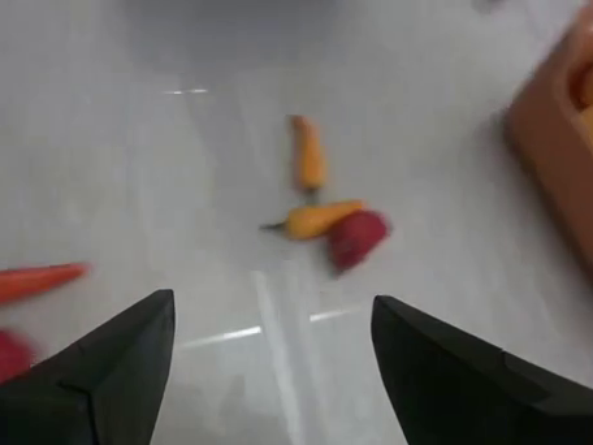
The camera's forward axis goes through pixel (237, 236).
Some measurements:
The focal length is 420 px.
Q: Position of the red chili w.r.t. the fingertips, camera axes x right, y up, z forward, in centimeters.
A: (-11.6, -0.4, 9.6)
